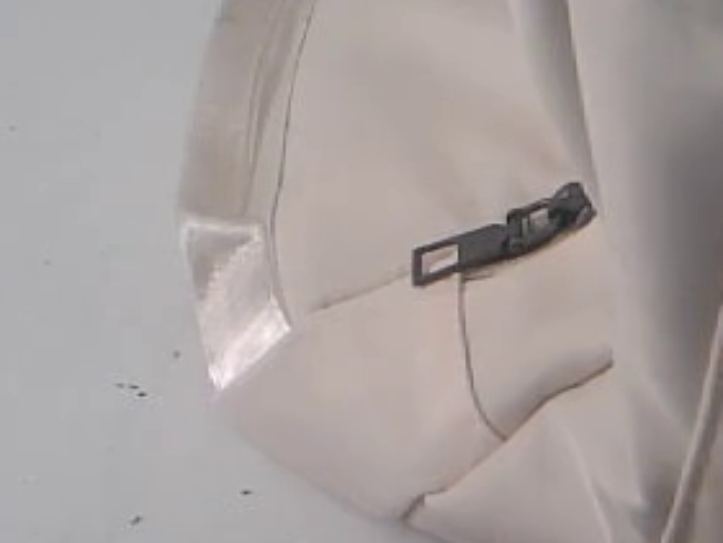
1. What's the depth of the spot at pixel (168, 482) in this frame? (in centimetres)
30.4 cm.
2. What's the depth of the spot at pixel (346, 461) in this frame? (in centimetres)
27.6 cm.
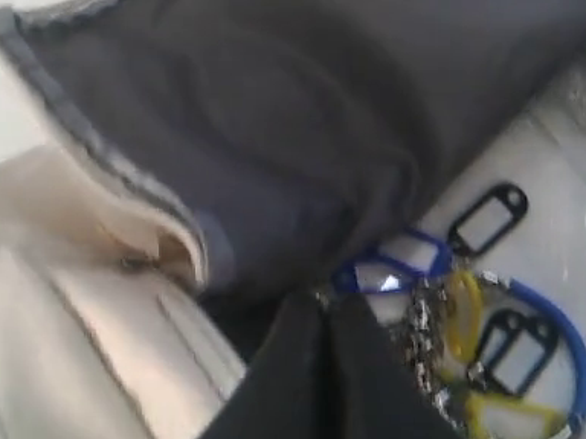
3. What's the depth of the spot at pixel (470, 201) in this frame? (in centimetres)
38.2 cm.
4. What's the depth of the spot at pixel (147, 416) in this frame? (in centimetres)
23.5 cm.
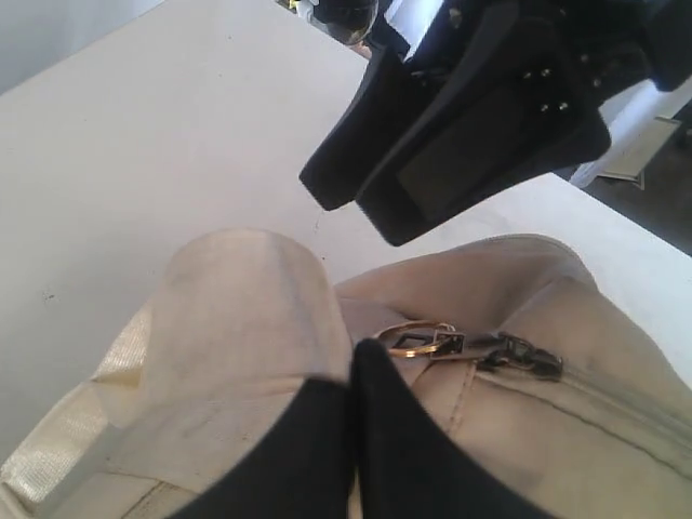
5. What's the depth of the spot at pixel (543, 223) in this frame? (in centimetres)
57.1 cm.
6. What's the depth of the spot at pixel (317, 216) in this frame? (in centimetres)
44.7 cm.
